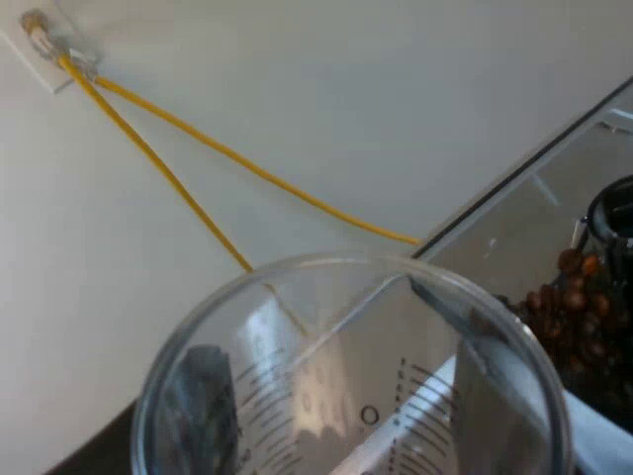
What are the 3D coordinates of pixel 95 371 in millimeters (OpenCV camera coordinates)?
(-361, 188, 953)

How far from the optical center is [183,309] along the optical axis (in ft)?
3.198

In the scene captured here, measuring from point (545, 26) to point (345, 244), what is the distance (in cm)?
50.4

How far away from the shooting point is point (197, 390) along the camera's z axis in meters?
0.096

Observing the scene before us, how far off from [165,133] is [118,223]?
15.1 cm

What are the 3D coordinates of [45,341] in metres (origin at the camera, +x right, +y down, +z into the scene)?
(-0.418, 0.134, 0.905)

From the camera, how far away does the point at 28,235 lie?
84.1 centimetres

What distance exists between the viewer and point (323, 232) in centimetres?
102.8

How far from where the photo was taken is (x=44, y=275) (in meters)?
0.869

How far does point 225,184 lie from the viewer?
91.9 centimetres

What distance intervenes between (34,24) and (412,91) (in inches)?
22.01

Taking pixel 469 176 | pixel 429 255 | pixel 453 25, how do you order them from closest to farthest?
pixel 429 255 < pixel 453 25 < pixel 469 176

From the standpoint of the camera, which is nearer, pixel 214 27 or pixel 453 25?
pixel 214 27

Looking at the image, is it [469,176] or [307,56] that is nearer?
[307,56]

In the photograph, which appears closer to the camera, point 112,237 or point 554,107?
point 112,237

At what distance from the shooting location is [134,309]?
0.941 meters

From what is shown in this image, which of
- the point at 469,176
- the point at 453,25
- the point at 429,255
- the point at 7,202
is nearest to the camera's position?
the point at 429,255

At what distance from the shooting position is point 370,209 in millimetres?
1043

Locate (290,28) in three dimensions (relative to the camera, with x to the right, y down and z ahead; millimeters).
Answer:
(-49, -324, 869)

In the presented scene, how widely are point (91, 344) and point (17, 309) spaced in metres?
0.120

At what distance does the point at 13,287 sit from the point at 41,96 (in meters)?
0.274

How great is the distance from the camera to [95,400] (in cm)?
97.0

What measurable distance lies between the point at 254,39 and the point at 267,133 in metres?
0.136
